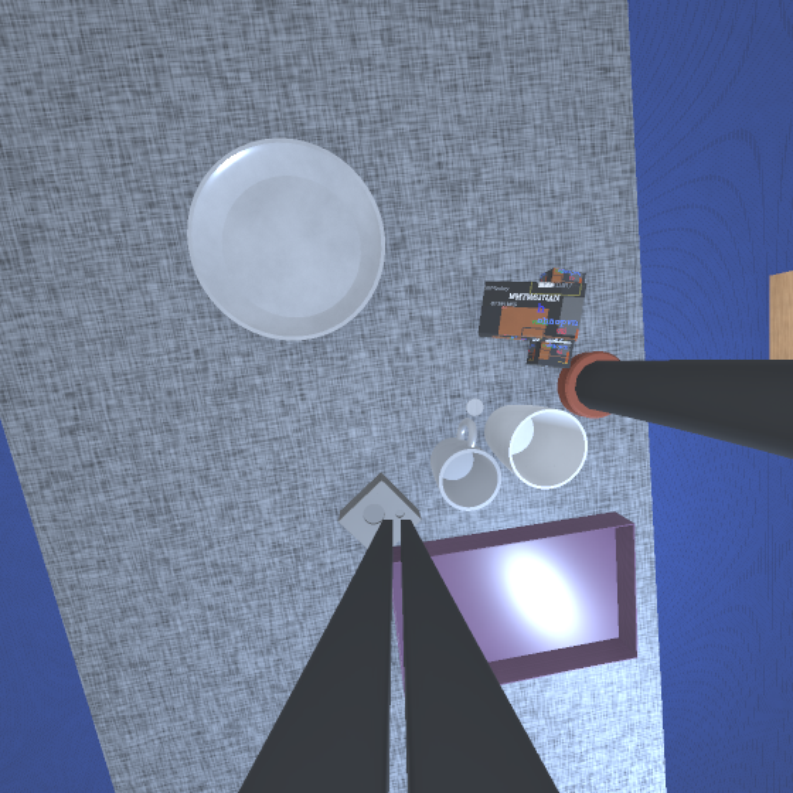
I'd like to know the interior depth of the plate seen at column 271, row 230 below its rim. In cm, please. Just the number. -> 1.7
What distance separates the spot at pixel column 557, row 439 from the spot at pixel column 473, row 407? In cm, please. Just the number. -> 10.8
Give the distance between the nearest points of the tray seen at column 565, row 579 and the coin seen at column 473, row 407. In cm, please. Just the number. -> 16.9
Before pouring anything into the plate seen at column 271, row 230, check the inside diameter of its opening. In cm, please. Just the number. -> 21.3
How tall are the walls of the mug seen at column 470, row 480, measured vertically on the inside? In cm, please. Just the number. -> 7.0
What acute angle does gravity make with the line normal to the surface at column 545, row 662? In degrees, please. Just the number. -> 90
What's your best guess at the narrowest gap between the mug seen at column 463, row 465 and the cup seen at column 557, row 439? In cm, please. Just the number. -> 0.8
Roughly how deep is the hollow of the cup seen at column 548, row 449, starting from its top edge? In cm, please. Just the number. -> 9.1
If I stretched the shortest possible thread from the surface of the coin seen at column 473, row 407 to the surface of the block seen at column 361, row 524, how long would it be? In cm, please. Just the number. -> 14.0
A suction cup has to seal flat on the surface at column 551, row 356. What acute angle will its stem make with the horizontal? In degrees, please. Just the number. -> 90
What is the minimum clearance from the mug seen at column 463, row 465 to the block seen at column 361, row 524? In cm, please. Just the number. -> 4.7
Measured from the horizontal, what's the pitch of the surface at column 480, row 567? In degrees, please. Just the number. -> 0
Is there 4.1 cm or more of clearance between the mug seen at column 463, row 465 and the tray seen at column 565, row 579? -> Yes
